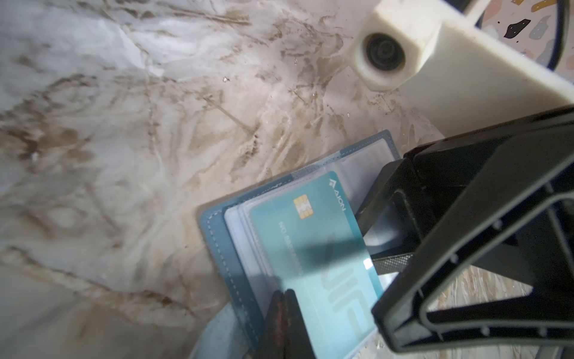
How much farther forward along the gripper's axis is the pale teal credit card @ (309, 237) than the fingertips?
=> approximately 21 millimetres
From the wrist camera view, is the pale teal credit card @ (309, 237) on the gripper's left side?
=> no
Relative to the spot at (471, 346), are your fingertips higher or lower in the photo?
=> higher
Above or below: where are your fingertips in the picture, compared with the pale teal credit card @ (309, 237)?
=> below
